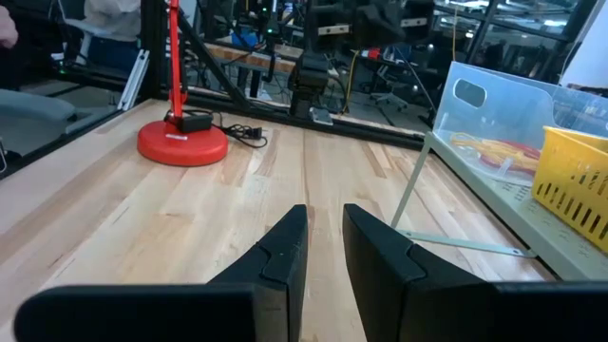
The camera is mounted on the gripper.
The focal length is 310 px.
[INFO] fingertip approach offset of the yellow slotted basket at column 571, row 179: 4.7 inches
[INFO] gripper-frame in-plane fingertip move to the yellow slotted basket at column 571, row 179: Right: 7.6 inches / down: 1.3 inches
